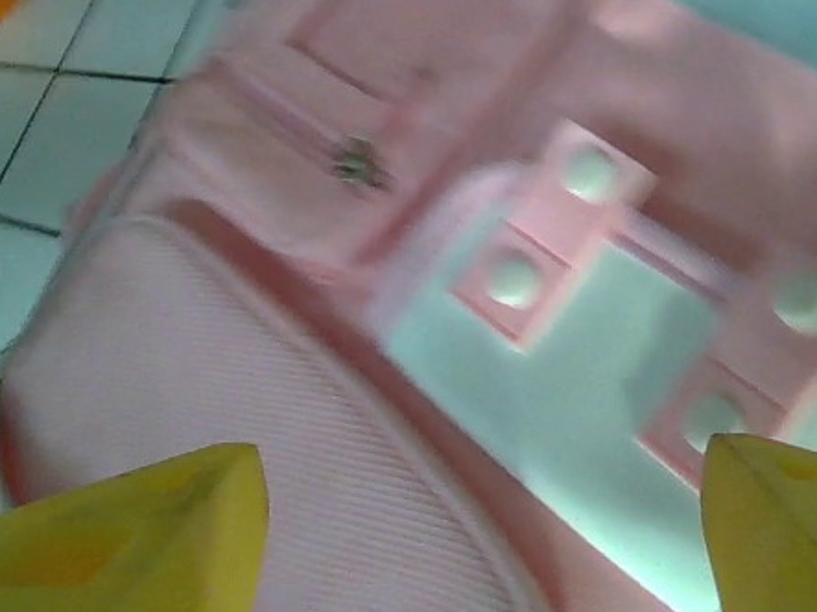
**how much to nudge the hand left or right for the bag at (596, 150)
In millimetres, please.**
32 mm right

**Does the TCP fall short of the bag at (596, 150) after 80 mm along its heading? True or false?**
True

